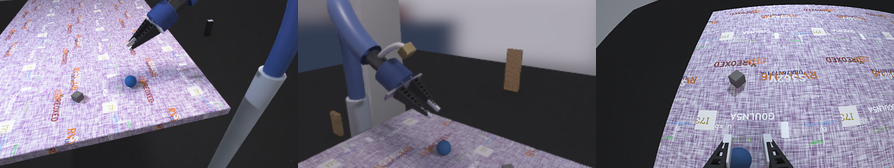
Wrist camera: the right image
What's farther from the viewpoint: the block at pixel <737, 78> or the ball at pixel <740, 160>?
block
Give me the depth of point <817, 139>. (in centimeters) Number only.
25.0
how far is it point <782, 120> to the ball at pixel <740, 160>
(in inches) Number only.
4.4
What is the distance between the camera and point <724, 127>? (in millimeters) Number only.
293
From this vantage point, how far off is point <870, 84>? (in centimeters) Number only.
29.6
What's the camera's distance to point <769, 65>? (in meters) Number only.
0.378
